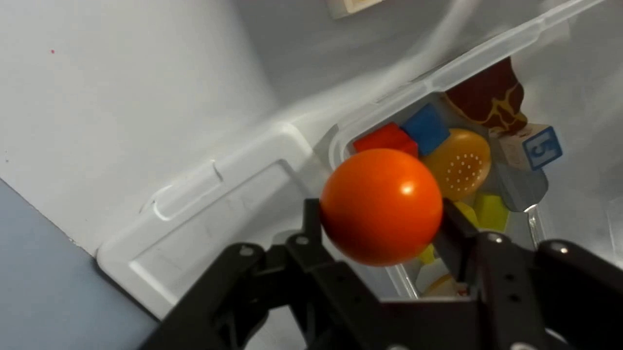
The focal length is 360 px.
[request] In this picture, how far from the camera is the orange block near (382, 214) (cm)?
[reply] Around 13.9 cm
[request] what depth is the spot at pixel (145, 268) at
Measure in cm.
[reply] Around 31.6 cm
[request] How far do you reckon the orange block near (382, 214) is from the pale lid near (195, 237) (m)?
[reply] Around 0.222 m
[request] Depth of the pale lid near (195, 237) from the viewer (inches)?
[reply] Around 12.4 in
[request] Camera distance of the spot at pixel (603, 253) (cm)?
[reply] Around 38.8 cm
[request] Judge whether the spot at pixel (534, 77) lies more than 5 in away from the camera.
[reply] Yep
